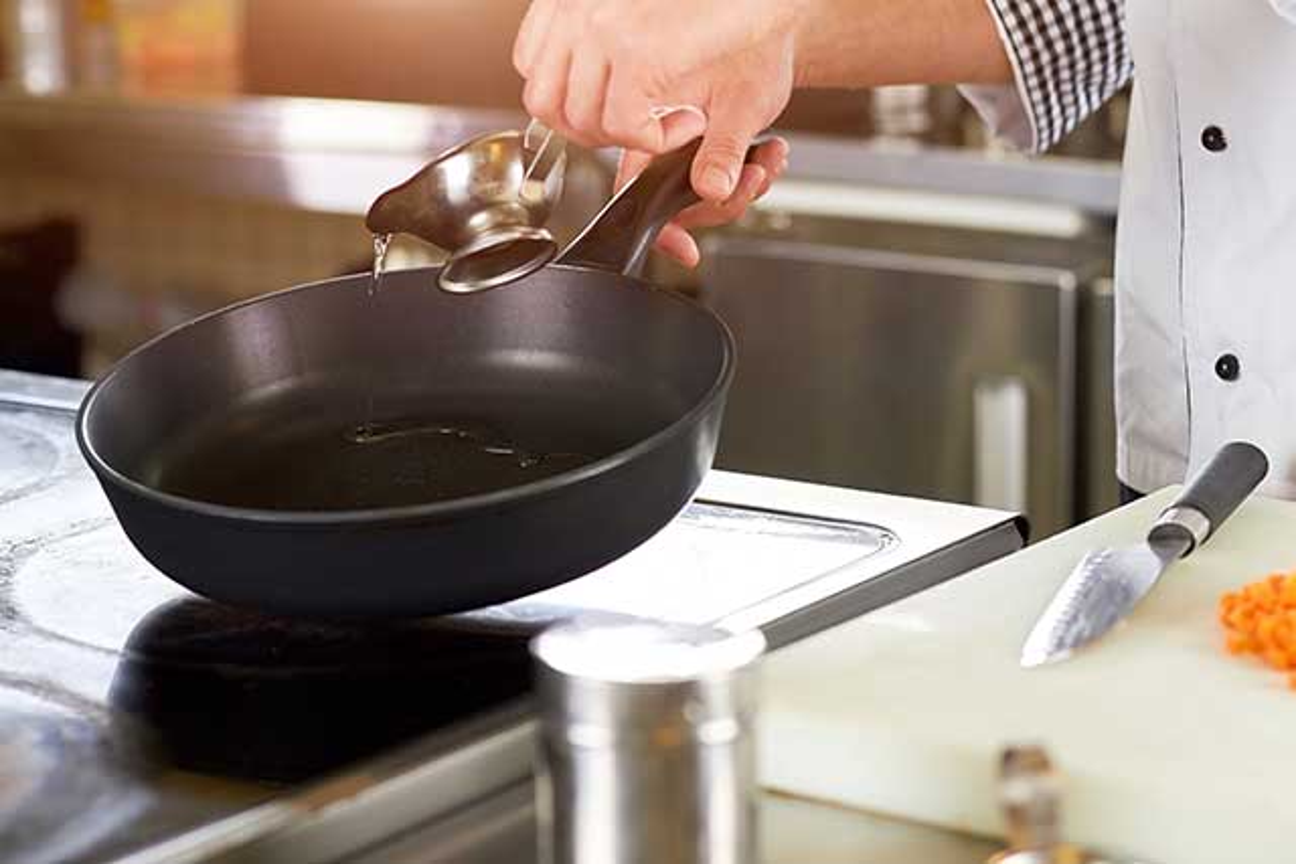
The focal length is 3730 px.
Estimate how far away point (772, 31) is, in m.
2.175
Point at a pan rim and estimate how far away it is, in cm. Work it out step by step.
Position in the image: (434, 506)
Edges: (94, 470), (732, 379)
Size in pixels = sqrt((732 - 94)**2 + (470 - 379)**2) = 644 px
True size ~ 27.9 cm
Depth = focal length * true size / size in pixels = 3730 * 27.9 / 644 = 161.6 cm
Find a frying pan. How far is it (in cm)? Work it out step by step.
Position in the image: (418, 427)
Edges: (108, 494), (734, 361)
Size in pixels = sqrt((734 - 108)**2 + (494 - 361)**2) = 640 px
True size ~ 31.4 cm
Depth = focal length * true size / size in pixels = 3730 * 31.4 / 640 = 183.0 cm
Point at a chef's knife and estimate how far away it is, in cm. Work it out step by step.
Position in the image: (1143, 561)
Edges: (1023, 664), (1262, 452)
Size in pixels = sqrt((1262 - 1023)**2 + (664 - 452)**2) = 319 px
True size ~ 15.2 cm
Depth = focal length * true size / size in pixels = 3730 * 15.2 / 319 = 177.7 cm
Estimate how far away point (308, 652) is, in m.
1.712
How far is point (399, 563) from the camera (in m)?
1.629
